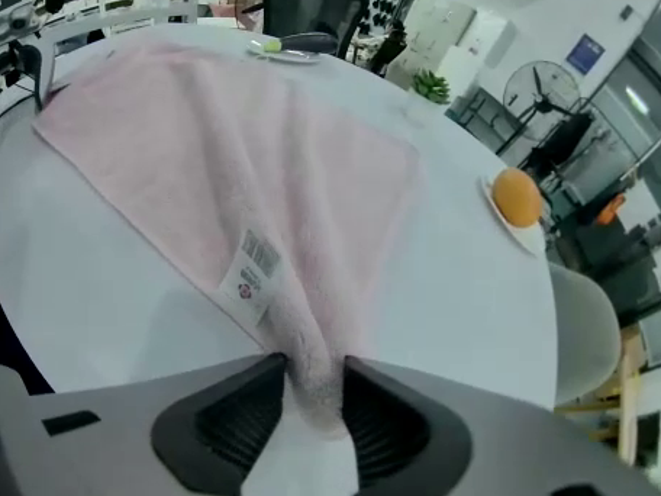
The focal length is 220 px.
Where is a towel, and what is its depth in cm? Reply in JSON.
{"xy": [263, 190], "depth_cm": 15.4}
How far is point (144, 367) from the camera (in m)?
0.09
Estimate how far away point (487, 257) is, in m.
0.20
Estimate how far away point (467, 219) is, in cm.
22.3
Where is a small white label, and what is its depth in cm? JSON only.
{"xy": [250, 283], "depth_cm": 12.6}
